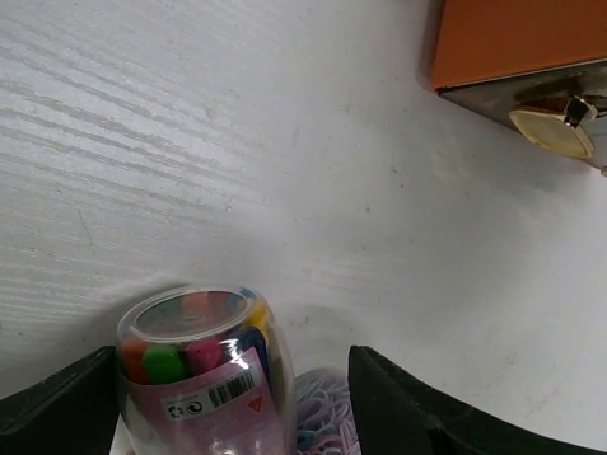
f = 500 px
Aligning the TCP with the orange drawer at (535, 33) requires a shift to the right.
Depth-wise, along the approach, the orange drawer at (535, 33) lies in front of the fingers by 87 millimeters.
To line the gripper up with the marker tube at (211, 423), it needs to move 5 millimeters left.
